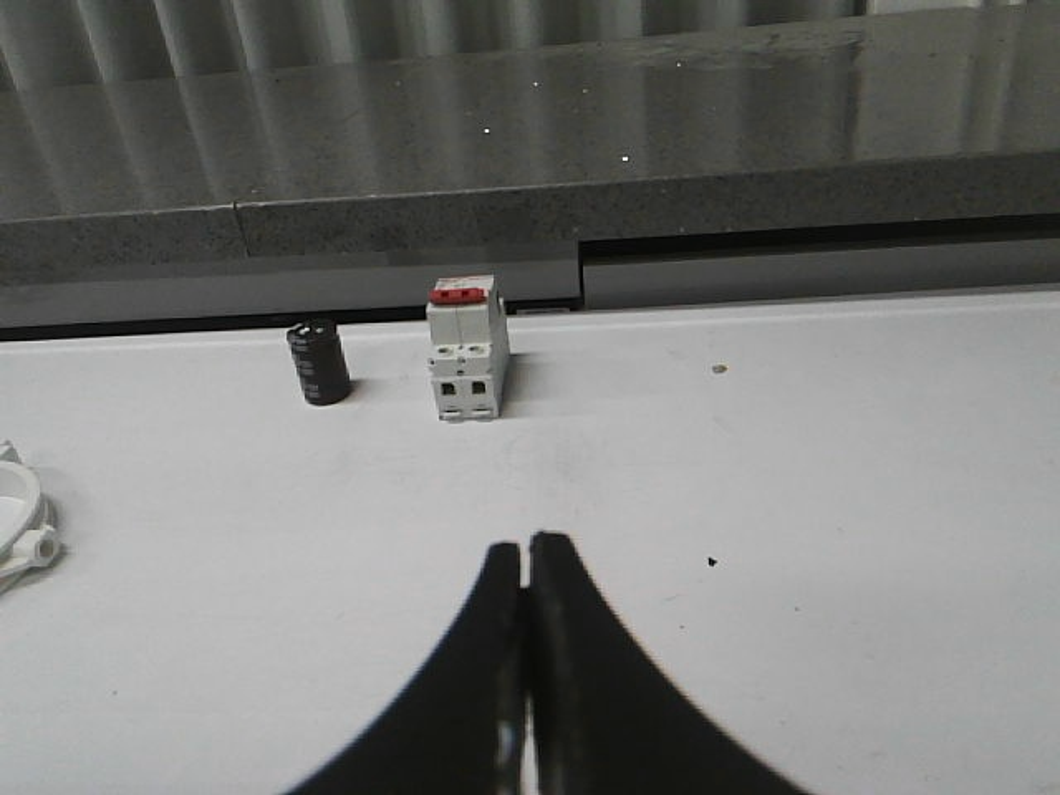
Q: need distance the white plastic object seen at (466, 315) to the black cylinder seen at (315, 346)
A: About 0.095 m.
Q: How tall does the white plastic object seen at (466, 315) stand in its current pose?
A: It stands 0.072 m high.
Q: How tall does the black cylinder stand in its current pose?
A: It stands 0.049 m high.
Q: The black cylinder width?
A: 0.027 m, roughly.
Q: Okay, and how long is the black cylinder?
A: Maybe 0.051 m.
